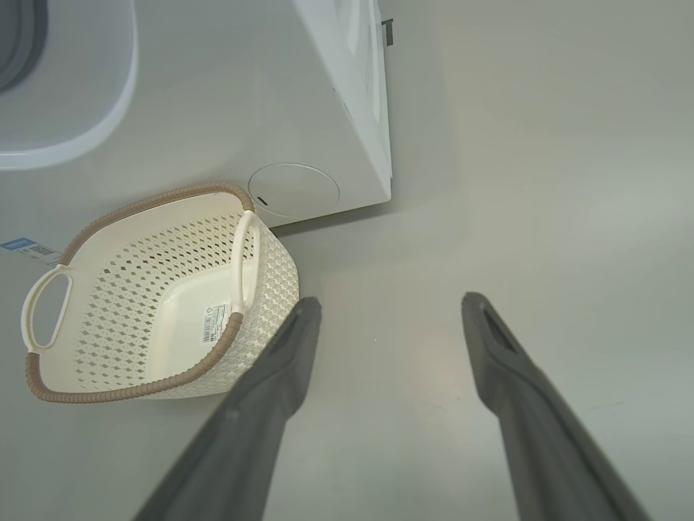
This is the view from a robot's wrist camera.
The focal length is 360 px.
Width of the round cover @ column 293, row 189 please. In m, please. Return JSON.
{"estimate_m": 0.109}
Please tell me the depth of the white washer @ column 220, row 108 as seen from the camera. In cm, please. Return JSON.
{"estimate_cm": 34.0}
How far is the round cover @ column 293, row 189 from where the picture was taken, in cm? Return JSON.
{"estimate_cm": 45.5}
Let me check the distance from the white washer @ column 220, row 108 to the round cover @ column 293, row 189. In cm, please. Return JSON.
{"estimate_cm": 13.1}
